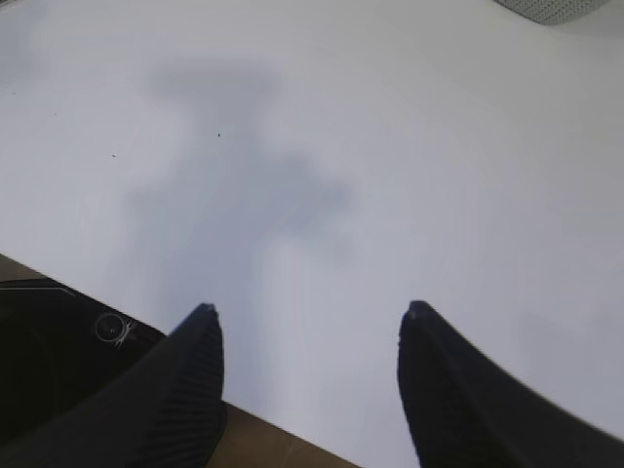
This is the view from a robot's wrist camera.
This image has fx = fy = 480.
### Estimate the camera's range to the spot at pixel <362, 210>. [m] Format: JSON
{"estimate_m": 0.398}

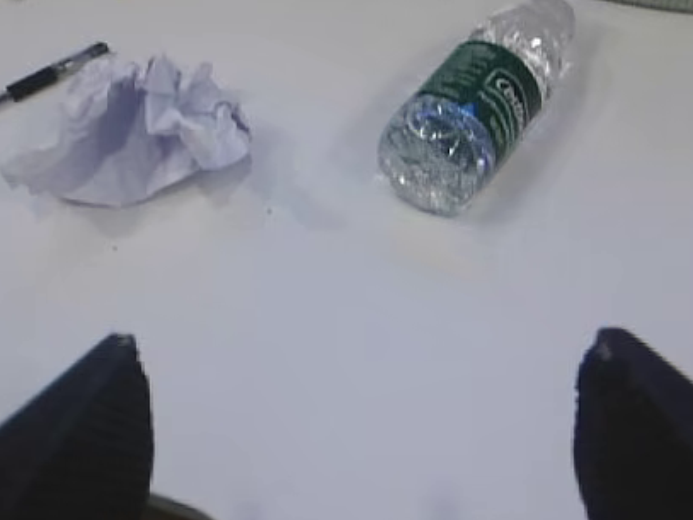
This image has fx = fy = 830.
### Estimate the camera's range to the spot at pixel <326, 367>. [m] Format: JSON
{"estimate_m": 0.402}

